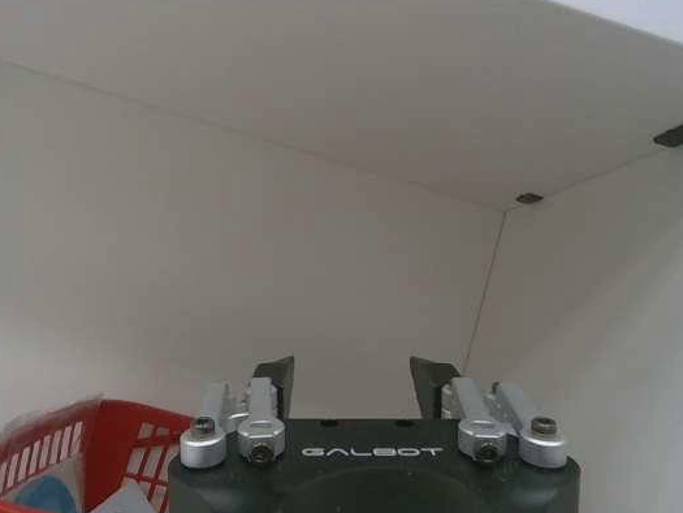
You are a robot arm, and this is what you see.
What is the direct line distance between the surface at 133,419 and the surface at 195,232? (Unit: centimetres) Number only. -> 14.0
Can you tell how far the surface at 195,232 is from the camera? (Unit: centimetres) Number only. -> 38.1
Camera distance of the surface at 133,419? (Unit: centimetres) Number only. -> 35.1
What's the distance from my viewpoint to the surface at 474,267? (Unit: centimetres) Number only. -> 39.7
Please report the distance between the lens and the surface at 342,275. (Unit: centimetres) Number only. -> 38.9
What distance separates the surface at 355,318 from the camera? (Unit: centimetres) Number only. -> 38.7
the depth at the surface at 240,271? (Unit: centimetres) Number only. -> 38.2
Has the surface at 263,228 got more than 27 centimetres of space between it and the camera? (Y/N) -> Y
